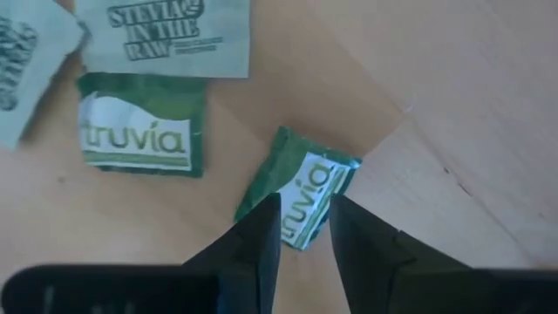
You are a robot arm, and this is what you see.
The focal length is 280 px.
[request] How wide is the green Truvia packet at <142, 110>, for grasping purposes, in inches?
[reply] Looks like 1.8 inches.
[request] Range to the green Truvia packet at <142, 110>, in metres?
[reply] Roughly 0.107 metres.
